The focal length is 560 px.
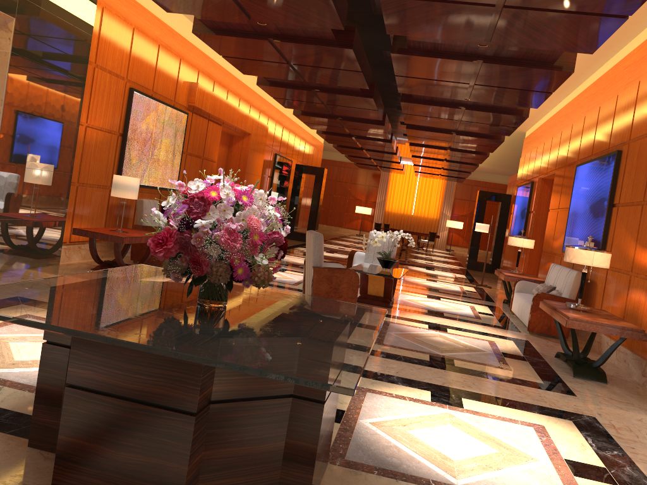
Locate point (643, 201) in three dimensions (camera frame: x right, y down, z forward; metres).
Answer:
(3.58, -0.21, 6.26)

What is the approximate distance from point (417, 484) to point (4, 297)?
6.81 feet

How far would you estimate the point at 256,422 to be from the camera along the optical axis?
7.38 ft

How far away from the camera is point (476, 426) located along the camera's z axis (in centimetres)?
371

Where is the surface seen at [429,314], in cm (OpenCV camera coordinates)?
(150, 133, 788)

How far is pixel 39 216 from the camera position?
6.74 m

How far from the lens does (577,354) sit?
5.59 meters

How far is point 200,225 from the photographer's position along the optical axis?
241cm

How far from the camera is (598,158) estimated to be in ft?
26.3

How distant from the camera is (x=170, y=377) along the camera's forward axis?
6.58 feet

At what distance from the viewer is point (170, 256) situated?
2452 mm

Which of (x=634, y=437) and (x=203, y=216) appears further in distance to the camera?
(x=634, y=437)

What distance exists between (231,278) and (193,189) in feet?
1.52

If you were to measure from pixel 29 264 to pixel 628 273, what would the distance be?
23.0 feet

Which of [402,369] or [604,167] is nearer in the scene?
[402,369]

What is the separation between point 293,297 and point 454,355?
300 centimetres

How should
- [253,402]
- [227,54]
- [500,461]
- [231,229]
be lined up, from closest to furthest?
[253,402] → [231,229] → [500,461] → [227,54]

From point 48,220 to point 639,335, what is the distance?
261 inches

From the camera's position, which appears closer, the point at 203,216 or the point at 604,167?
the point at 203,216

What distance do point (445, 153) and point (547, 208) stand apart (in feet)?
13.4

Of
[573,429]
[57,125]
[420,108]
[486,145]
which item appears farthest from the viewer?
[486,145]

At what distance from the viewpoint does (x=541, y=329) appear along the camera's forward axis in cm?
748

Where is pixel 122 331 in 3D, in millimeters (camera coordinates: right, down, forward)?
(-712, 395, 1980)
